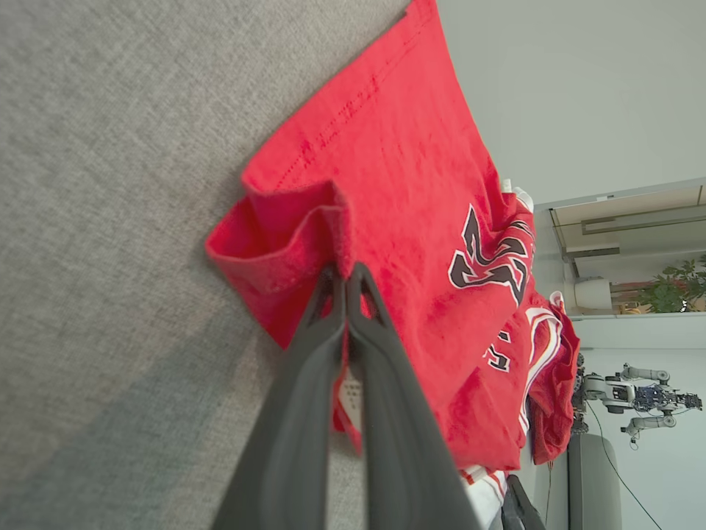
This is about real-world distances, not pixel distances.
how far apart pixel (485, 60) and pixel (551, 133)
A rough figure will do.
20 cm.

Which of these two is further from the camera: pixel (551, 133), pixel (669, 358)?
Pixel (669, 358).

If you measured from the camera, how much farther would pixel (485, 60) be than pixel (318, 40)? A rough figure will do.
42 cm.

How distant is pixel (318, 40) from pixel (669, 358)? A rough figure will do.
389 cm.

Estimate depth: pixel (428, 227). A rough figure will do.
21 cm.

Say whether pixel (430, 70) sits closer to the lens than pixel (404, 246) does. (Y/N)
N.

